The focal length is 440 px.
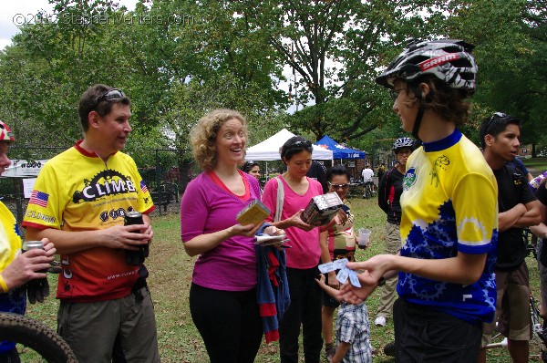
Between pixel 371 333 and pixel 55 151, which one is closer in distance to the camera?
pixel 371 333

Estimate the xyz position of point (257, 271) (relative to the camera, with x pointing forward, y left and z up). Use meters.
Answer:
(2.86, 0.10, -0.59)

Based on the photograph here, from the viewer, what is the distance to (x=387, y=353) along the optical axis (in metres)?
4.42

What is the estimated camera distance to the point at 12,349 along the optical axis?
7.33 feet

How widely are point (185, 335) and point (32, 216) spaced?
323cm

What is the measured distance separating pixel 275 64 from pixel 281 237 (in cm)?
2670

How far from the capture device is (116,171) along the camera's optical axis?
2.79m

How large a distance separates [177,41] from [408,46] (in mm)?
27955

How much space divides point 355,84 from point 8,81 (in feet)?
59.7

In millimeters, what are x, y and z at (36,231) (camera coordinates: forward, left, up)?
(2461, 1335, -279)

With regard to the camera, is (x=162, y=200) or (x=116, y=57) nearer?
(x=116, y=57)

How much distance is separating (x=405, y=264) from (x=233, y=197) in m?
1.40

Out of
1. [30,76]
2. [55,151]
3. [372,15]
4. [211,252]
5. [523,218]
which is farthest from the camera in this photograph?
[372,15]

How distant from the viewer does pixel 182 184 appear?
20.3m

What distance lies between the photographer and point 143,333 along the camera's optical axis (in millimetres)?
2785

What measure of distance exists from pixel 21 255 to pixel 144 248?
692 millimetres

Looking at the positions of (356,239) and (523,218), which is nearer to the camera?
(523,218)

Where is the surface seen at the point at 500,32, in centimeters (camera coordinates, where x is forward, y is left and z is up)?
(2198, -1138, 749)

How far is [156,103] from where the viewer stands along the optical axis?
2864 centimetres

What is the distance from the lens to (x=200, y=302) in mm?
2758

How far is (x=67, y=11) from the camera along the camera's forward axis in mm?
8297

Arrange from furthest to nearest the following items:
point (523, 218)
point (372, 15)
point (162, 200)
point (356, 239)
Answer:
1. point (372, 15)
2. point (162, 200)
3. point (356, 239)
4. point (523, 218)

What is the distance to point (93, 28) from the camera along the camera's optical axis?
27.9 ft
